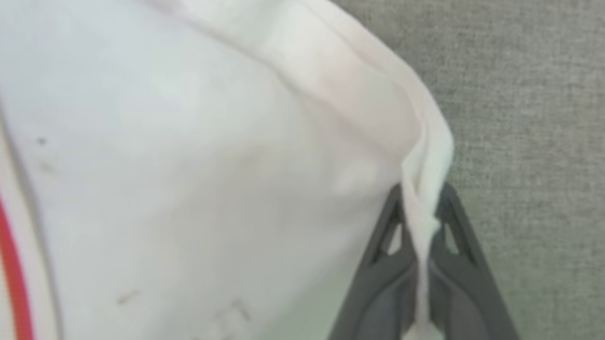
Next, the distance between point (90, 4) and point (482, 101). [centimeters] 9.2 centimeters
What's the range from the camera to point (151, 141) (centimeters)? 10.6 centimeters
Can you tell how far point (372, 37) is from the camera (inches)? 4.2 inches
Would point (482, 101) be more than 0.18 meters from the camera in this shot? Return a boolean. False
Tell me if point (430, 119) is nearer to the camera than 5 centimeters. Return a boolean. False
